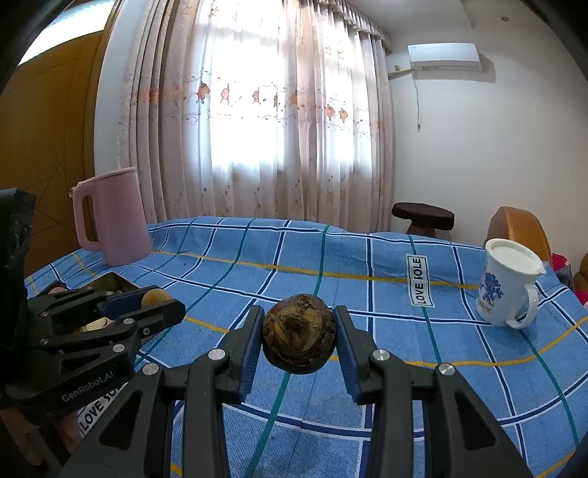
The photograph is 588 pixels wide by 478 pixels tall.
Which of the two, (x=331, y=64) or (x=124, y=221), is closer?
(x=124, y=221)

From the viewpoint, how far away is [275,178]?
1381 millimetres

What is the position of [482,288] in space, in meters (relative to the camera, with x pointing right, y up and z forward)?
(0.258, -0.049, 0.230)

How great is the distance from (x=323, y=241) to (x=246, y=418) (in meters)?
0.292

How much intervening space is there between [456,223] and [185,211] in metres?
2.390

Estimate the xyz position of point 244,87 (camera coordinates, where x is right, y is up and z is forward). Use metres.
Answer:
(-0.305, 0.970, 1.033)

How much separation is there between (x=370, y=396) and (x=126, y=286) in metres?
0.340

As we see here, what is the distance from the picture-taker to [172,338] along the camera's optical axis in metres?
0.221

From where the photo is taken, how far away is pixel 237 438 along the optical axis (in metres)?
0.123

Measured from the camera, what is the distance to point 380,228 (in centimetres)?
230.7

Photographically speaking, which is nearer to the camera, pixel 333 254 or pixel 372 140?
pixel 333 254

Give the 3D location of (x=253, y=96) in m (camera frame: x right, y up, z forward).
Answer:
(-0.252, 0.925, 1.086)

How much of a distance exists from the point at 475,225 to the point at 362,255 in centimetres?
222.6

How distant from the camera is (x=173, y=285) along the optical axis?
1.086 feet

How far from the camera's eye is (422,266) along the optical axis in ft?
1.022

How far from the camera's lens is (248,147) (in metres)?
1.212

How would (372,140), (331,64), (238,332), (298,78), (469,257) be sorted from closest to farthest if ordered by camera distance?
(238,332)
(469,257)
(298,78)
(331,64)
(372,140)

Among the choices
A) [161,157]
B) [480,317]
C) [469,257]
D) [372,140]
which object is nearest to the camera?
[480,317]

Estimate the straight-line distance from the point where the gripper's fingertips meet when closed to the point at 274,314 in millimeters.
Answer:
24

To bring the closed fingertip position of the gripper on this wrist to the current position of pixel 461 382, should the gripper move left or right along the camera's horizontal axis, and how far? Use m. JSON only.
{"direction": "right", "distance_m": 0.057}

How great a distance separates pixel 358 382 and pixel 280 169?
1.477 metres

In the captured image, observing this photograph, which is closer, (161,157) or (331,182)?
(161,157)

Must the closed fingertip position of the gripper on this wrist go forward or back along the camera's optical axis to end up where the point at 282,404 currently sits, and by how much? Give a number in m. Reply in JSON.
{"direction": "forward", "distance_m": 0.027}

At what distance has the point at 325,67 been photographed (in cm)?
129.7

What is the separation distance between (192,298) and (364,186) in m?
1.990

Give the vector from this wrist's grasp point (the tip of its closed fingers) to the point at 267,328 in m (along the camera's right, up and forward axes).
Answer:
(-0.015, 0.000, -0.024)

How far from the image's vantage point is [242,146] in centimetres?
118.6
